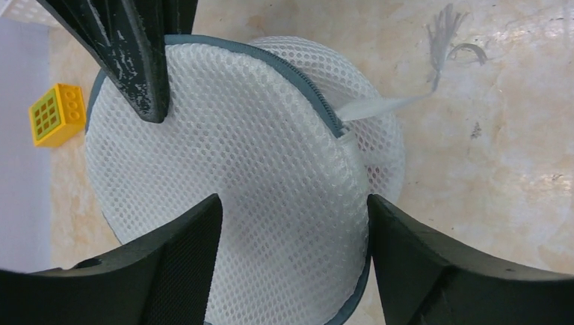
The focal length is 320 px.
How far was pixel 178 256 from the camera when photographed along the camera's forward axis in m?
0.095

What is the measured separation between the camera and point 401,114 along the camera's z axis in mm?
257

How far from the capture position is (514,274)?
60 mm

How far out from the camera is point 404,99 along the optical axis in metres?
0.255

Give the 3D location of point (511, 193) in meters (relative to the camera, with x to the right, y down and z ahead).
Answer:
(0.157, 0.022, 0.220)

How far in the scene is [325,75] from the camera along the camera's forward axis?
0.514 feet

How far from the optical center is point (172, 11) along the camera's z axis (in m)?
0.132

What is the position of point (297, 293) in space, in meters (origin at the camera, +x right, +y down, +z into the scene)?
(0.005, 0.060, 0.148)

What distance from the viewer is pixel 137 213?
0.578ft

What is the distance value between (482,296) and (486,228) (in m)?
0.203

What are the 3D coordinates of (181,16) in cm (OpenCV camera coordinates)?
(-4.4, -6.1, 13.6)

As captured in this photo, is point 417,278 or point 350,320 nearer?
point 417,278

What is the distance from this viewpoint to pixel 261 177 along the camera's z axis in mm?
138

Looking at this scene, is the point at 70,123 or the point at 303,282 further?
the point at 70,123

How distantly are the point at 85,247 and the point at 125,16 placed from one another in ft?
1.586

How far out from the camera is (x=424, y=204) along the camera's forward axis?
24.9cm

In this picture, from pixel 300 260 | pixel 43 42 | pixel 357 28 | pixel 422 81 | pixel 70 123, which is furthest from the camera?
pixel 43 42

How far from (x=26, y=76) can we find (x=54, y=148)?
132mm

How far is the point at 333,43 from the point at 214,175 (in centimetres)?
19.2

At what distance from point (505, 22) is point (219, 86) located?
21.4 centimetres

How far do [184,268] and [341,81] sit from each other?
109mm

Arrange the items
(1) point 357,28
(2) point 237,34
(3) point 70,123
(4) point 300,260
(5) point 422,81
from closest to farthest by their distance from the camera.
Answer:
(4) point 300,260 → (5) point 422,81 → (1) point 357,28 → (2) point 237,34 → (3) point 70,123

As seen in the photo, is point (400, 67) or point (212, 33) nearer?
point (400, 67)
